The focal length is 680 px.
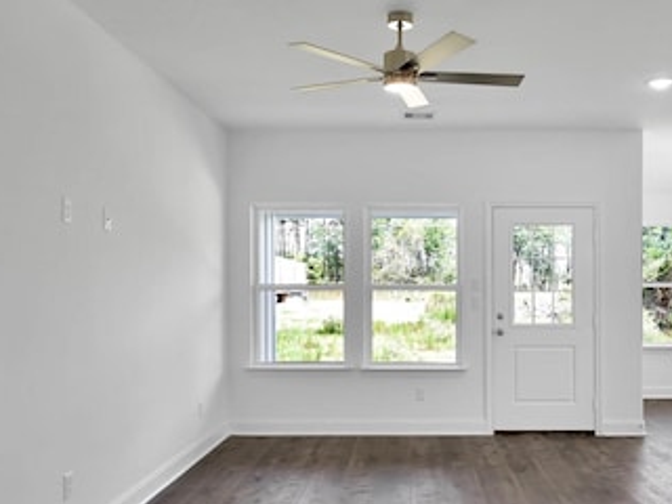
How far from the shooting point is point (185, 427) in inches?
194

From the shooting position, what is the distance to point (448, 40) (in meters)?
2.97

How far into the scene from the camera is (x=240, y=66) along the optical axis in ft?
14.2

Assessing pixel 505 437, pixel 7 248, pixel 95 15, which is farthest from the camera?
pixel 505 437

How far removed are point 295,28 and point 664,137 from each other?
3854 millimetres

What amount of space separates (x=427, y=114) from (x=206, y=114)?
5.63 ft

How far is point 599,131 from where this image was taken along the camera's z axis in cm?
576

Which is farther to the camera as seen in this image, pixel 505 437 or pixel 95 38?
pixel 505 437

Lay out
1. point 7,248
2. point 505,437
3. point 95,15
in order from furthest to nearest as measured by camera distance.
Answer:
point 505,437, point 95,15, point 7,248

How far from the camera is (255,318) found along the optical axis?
6.01m

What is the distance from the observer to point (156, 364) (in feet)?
14.5

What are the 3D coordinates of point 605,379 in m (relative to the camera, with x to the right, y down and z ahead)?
(2.34, 1.10, 5.64)

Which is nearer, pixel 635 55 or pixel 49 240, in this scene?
pixel 49 240

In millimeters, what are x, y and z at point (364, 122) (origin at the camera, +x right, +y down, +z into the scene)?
(255, -1060, 5736)

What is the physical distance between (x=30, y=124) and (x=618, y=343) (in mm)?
4701

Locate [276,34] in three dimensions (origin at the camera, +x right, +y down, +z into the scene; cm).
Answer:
(-30, -115, 378)

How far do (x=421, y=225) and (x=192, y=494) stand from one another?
2946 millimetres

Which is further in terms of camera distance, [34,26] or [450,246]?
[450,246]

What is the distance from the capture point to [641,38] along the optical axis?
145 inches

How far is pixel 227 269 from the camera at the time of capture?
19.6 feet

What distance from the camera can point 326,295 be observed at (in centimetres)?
604

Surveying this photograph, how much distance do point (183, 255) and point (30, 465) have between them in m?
2.16

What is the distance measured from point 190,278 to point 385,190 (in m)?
1.86
